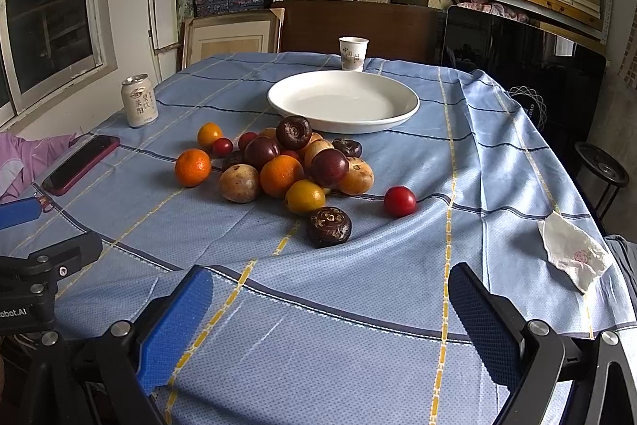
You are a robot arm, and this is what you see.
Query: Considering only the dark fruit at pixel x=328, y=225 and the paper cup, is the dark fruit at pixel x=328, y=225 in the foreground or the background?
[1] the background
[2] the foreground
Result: [2]
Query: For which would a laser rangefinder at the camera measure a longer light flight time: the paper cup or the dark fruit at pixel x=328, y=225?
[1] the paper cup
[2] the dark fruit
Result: [1]
